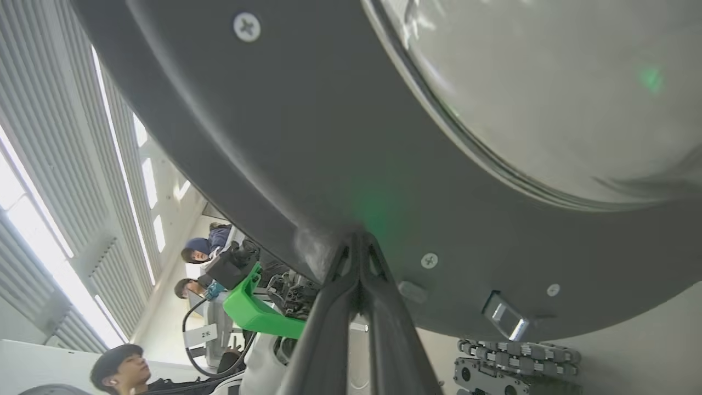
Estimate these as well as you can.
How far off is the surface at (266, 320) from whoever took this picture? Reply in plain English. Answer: It's about 23.4 centimeters away.
